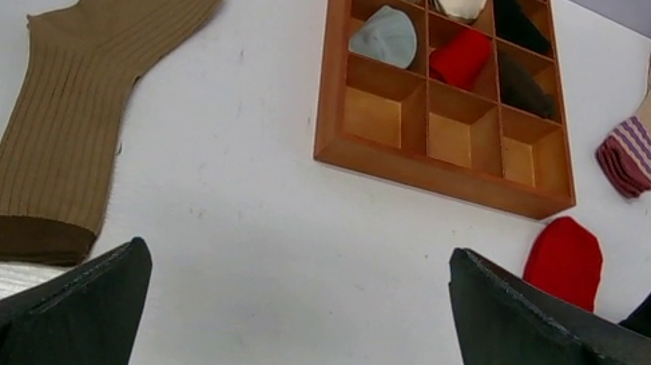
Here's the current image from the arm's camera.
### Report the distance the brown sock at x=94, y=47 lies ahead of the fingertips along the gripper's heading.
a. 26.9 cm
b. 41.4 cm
a. 26.9 cm

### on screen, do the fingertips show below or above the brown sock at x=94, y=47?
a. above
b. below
b. below

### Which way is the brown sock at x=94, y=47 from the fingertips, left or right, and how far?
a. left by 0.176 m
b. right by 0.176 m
a. left by 0.176 m

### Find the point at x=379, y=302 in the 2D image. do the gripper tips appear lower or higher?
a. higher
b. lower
a. higher

